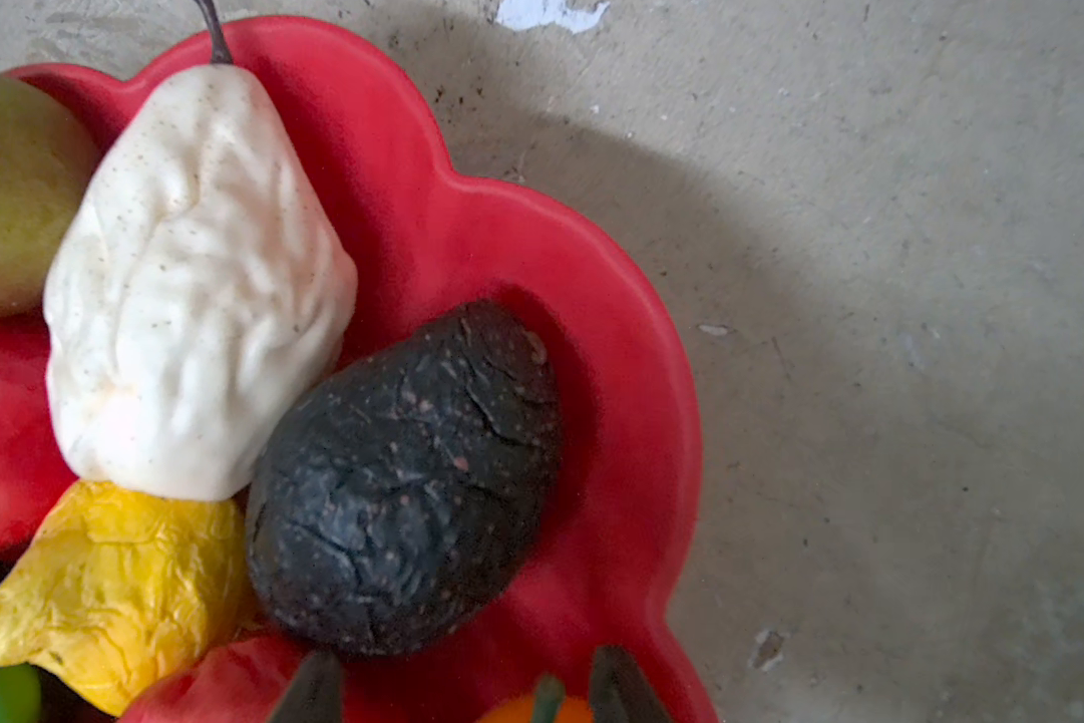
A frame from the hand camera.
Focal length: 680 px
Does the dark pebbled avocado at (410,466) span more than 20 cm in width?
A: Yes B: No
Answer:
B
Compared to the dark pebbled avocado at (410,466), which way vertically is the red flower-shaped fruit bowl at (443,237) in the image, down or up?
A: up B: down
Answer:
A
